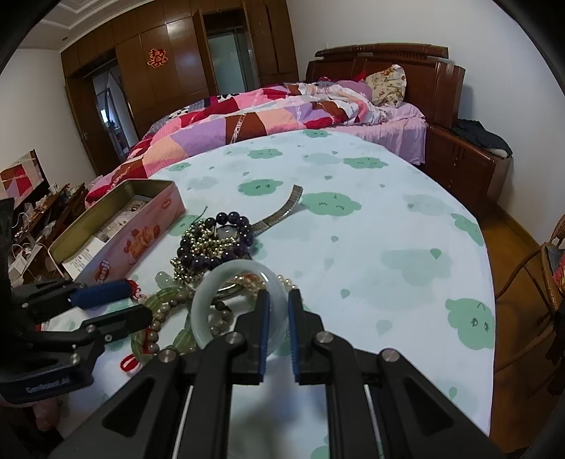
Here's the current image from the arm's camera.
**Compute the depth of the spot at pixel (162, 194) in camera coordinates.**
24.9 cm

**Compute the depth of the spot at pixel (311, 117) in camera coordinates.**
95.5 cm

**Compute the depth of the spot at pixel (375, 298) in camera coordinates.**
14.7 cm

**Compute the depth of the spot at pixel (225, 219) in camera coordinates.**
23.3 cm

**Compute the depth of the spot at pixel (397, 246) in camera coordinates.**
17.7 cm

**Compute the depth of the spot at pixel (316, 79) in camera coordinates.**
202.4 cm

